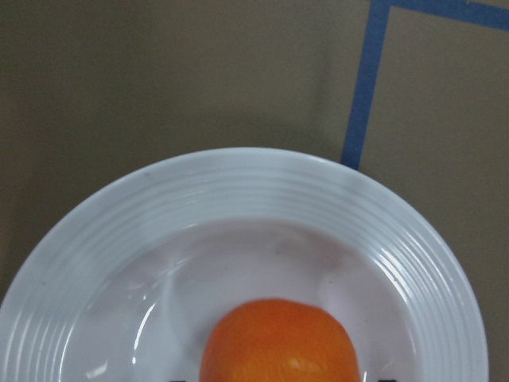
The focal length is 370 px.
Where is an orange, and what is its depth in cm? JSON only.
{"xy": [279, 343], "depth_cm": 14.6}
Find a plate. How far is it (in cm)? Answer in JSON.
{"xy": [239, 192], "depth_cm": 15.2}
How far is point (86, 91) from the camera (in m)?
0.175
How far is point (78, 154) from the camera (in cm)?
17.8
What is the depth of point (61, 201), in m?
0.179
